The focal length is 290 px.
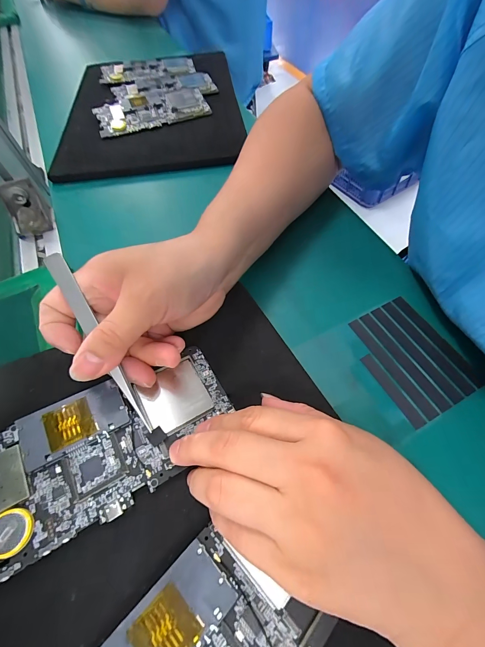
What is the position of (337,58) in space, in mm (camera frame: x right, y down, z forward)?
(80, -225, 243)

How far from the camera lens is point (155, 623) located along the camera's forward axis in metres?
0.132

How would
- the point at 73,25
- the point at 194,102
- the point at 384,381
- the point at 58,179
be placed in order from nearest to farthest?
the point at 384,381 → the point at 58,179 → the point at 194,102 → the point at 73,25

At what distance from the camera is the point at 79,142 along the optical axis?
1.284 ft

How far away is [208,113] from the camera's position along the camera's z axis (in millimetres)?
410

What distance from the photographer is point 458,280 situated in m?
0.212

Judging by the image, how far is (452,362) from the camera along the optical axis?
0.223 meters

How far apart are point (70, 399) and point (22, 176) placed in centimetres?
26.6

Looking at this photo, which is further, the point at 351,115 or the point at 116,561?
the point at 351,115

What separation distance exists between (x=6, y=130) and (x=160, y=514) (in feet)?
1.233

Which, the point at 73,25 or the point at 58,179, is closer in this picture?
the point at 58,179

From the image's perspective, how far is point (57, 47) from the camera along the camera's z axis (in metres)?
0.810

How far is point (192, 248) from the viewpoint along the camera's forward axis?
0.187m

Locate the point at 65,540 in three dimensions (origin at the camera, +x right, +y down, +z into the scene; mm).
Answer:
(-90, 111, 146)

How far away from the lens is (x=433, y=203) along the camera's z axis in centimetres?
21.0

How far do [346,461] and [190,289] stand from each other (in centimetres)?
12.4

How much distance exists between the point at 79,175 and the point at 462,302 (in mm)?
425

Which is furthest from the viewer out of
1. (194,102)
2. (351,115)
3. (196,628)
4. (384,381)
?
(194,102)

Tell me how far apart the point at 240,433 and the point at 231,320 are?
0.108 m

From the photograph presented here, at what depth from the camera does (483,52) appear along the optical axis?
15.9 cm

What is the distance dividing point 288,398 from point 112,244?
0.323 m

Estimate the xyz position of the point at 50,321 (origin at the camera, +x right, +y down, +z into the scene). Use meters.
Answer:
(-0.116, -0.001, 0.173)

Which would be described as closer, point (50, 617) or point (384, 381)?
point (50, 617)
